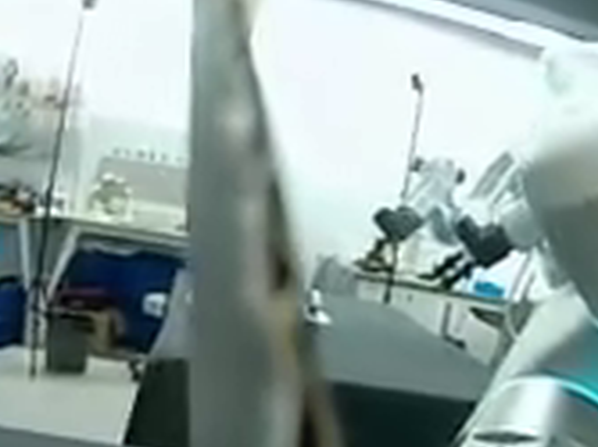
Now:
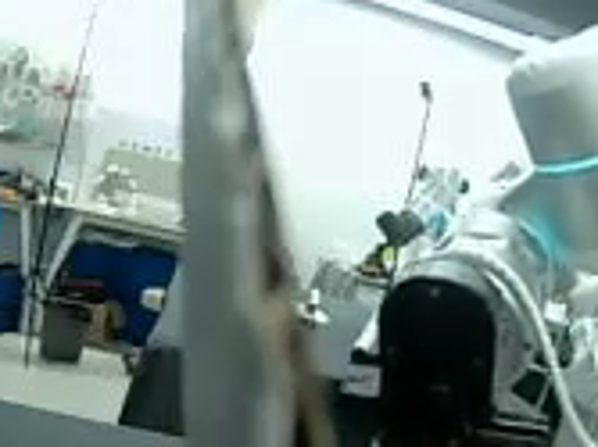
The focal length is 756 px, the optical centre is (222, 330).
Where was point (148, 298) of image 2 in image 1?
[150, 304]
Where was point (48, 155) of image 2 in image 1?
[43, 166]
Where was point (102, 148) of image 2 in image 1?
[96, 156]
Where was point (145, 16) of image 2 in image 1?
[131, 22]
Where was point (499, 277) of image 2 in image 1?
moved
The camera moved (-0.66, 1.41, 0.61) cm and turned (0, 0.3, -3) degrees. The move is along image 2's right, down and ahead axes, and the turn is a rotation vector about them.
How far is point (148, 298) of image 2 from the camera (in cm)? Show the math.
Match in image 1: (150, 304)
Lens distortion: small
Without the rotation = (150, 304) rotated by (0, -0.3, 3) degrees = (147, 300)
Parallax in y = 300 - 298 = 2 px, too small to triangulate
Estimated depth ≈ 416.7 cm
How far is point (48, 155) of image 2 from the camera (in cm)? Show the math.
Match in image 1: (43, 166)
Lens distortion: too large to triangulate
Estimated depth ≈ 464.2 cm
